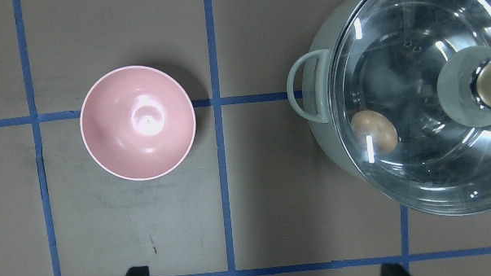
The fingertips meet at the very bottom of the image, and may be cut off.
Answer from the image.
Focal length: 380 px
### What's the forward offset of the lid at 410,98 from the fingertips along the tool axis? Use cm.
Approx. 30 centimetres.

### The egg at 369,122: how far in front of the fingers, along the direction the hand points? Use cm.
Approx. 27 centimetres.

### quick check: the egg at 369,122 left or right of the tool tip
Right.

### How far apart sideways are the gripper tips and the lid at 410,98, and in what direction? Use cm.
Right by 20 centimetres.

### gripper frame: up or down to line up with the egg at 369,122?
Up.

